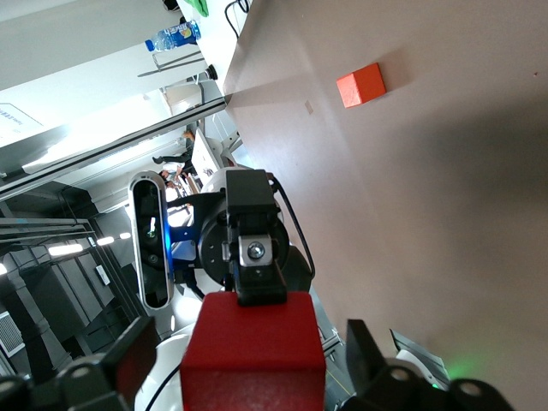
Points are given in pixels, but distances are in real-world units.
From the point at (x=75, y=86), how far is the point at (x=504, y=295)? About 296.2 cm.
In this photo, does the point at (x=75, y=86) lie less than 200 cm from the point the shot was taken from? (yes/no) no
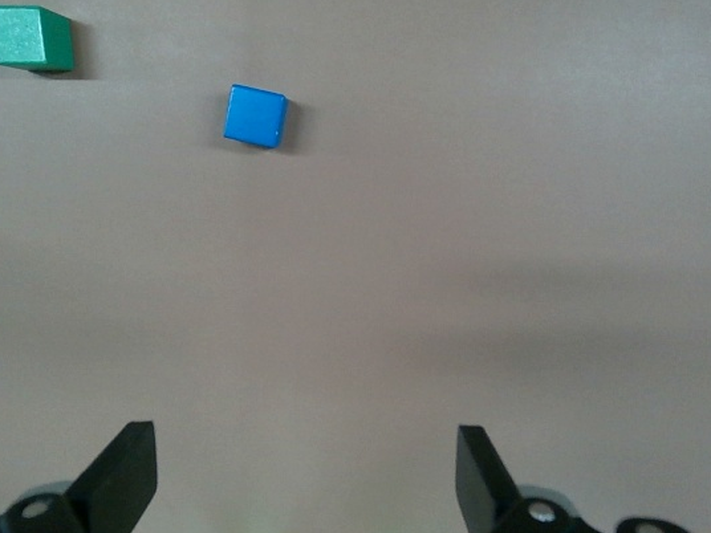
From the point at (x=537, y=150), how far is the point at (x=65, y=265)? About 51.8 cm.
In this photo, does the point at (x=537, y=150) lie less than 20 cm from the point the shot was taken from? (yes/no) no
